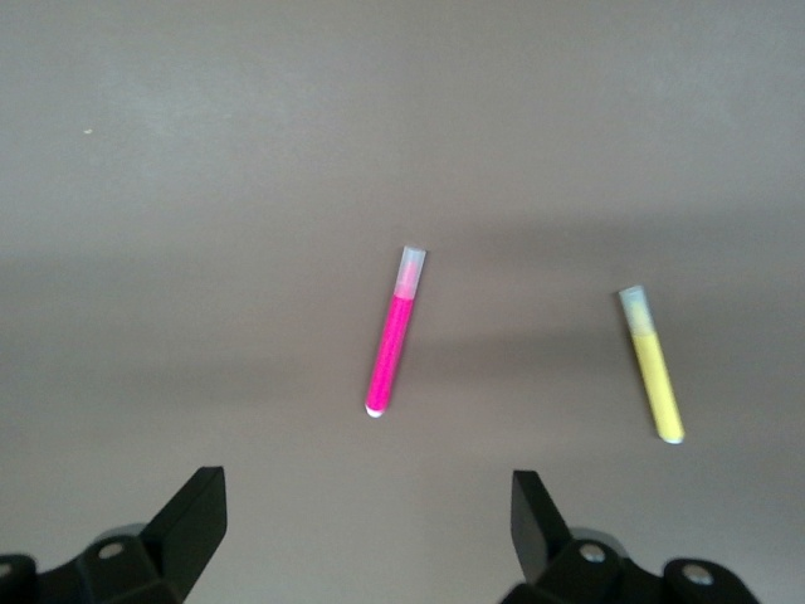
Suppose I rotate this shot 90° counterclockwise to make it portrait. Will the yellow pen @ (633, 296) sit higher or lower in the frame than the magenta pen @ (400, 307)?

higher

Suppose this picture is shown in a mirrored, selfie-style preview. Does the yellow pen @ (633, 296) appear on the left or right side of the magenta pen @ (400, 307)?

left

